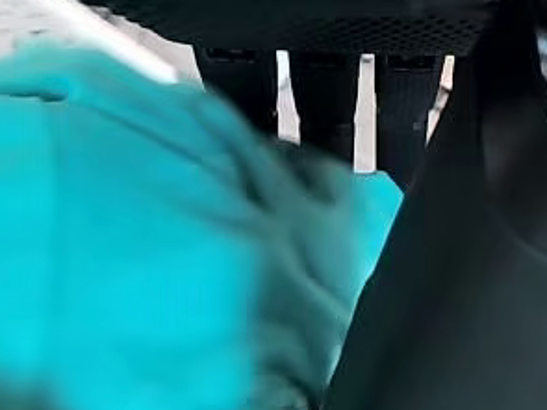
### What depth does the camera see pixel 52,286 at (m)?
0.10

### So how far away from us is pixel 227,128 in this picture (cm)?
12

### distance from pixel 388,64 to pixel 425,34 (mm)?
37

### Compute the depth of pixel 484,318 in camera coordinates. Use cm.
6

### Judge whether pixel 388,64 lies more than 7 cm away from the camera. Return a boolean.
True

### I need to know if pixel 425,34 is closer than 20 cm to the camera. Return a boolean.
True

